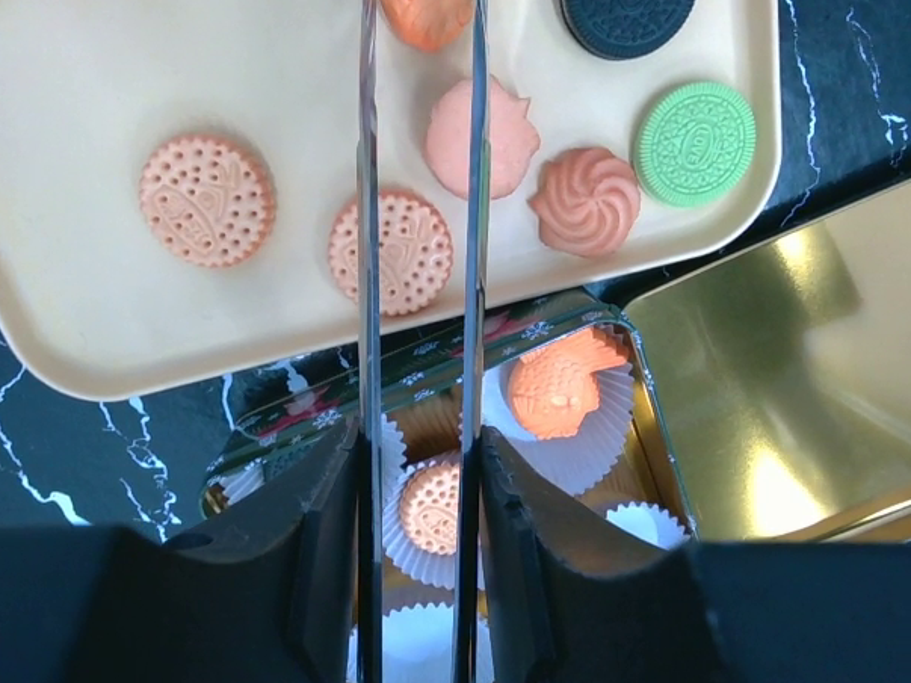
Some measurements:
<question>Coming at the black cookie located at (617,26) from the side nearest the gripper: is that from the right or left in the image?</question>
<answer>left</answer>
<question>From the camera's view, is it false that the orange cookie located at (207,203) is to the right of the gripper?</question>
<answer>yes</answer>
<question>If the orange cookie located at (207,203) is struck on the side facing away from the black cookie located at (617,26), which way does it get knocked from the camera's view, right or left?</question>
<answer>right</answer>
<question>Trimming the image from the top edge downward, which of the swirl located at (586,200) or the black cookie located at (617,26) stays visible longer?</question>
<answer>the swirl</answer>
